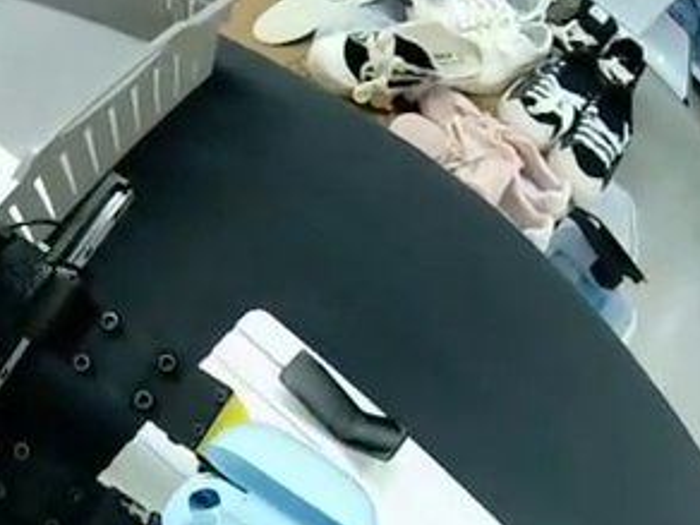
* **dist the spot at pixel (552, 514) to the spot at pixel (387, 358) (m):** 0.153
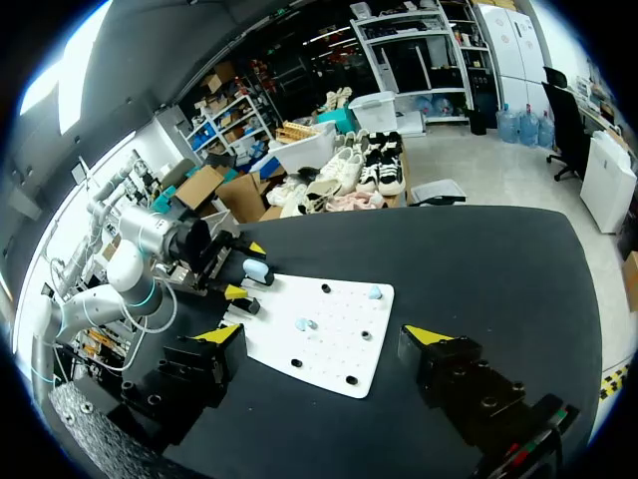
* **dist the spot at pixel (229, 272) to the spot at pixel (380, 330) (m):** 0.379
